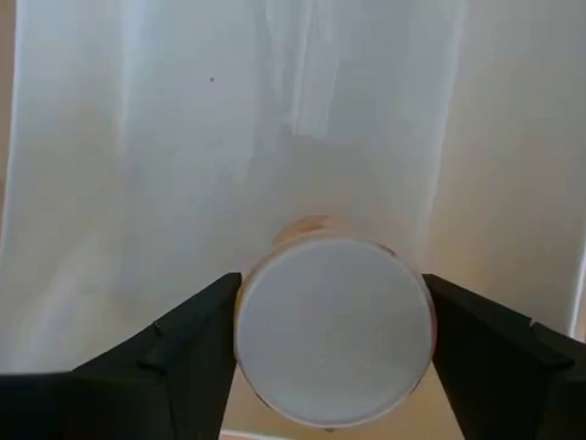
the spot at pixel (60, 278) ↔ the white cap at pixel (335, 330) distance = 5.1 in
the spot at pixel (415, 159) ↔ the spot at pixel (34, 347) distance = 6.8 in
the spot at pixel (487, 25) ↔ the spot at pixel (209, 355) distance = 6.0 in
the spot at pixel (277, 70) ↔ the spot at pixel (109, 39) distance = 2.6 in
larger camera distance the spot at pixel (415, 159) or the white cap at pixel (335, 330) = the spot at pixel (415, 159)
